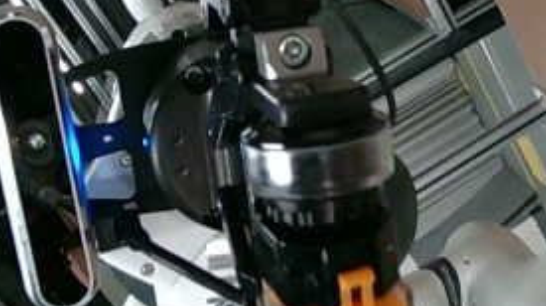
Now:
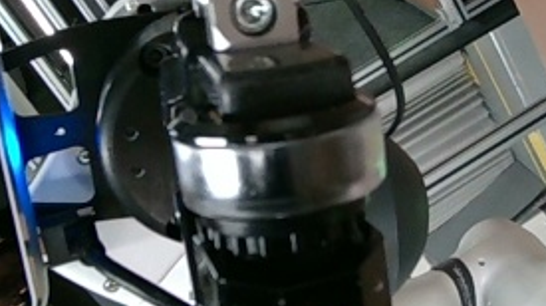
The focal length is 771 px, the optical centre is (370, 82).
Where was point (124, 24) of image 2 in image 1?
[161, 48]
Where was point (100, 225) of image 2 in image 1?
[143, 217]
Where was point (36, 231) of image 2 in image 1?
[91, 222]
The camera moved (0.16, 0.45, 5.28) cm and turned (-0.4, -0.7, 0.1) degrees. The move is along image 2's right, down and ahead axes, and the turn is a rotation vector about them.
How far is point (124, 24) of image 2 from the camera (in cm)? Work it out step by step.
In image 1: (161, 48)
Lens distortion: small
Without the rotation = (161, 48) rotated by (0.4, 0.7, -0.1) degrees = (171, 43)
Disparity in x = 171 - 124 = 47 px
Pixels from centre = 171 - 370 = -199 px
Depth = (focal length * move right - pixels from centre * move ahead) / disparity = (771 * 0.16 - (-199) * 5.28) / 47 = (123.36 - (-1050.72)) / 47 = 1174.08 / 47 = 25.0 cm
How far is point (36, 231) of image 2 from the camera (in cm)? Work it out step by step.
In image 1: (91, 222)
Lens distortion: small
Without the rotation = (91, 222) rotated by (0.4, 0.7, -0.1) degrees = (102, 216)
Disparity in x = 102 - 36 = 66 px
Pixels from centre = 102 - 370 = -268 px
Depth = (focal length * move right - pixels from centre * move ahead) / disparity = (771 * 0.16 - (-268) * 5.28) / 66 = (123.36 - (-1415.04)) / 66 = 1538.4 / 66 = 23.3 cm
